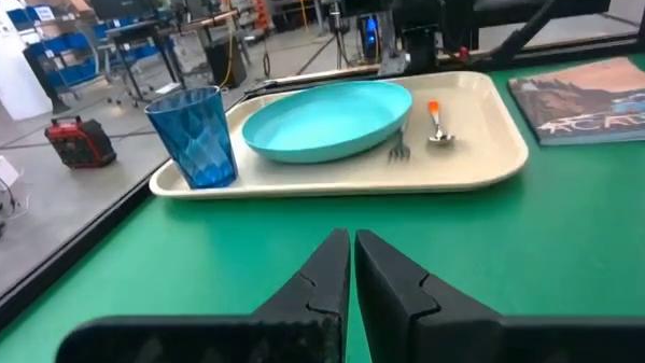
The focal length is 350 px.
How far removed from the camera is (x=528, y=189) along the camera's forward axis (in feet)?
1.07

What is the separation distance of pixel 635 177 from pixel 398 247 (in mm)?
226

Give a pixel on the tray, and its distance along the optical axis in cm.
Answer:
[479,156], 38.6 cm

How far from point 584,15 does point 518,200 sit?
31.40 inches

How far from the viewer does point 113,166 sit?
321.4 cm

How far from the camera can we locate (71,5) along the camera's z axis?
511.8cm

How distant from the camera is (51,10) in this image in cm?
503.2

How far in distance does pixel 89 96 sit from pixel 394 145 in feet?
21.64

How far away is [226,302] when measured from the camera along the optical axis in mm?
281

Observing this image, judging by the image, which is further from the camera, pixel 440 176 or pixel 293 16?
pixel 293 16

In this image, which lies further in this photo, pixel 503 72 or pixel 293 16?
pixel 293 16

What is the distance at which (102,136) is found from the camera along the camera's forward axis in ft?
10.54

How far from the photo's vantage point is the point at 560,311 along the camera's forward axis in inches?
8.56

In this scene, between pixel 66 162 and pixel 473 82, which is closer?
pixel 473 82

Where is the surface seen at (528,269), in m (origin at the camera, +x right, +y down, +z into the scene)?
(0.147, 0.063, 0.248)

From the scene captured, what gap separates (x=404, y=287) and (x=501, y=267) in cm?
22.3

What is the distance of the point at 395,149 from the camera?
17.03 inches

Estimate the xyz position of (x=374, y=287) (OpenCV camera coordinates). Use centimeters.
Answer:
(1.2, 2.4, 8.1)
